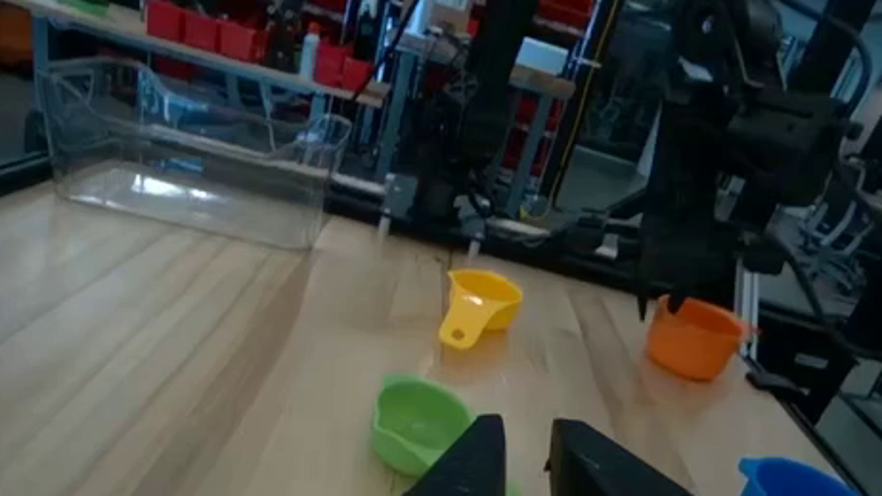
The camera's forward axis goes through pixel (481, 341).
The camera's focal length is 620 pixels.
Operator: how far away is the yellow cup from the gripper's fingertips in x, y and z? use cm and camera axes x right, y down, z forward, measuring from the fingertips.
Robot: (-0.4, -5.7, 41.4)
